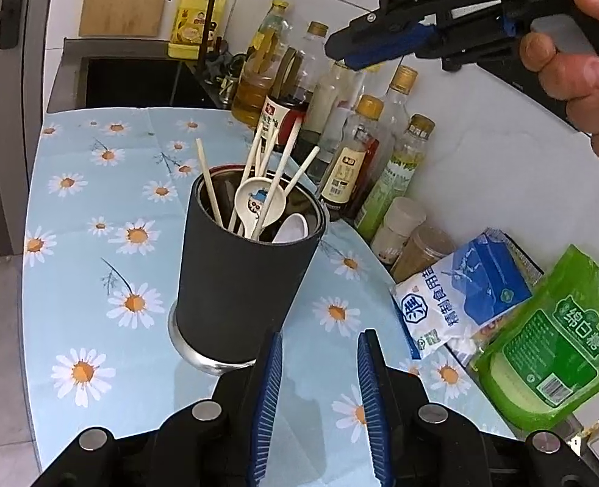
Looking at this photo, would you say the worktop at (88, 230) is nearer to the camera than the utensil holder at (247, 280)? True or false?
False.
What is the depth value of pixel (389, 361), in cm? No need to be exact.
About 41 cm.
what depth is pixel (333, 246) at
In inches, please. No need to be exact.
About 21 in.
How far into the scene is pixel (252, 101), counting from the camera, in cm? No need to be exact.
About 76 cm.
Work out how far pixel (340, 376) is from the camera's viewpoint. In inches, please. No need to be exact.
About 15 in.
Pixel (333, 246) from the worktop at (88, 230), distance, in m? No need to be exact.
About 0.34 m.
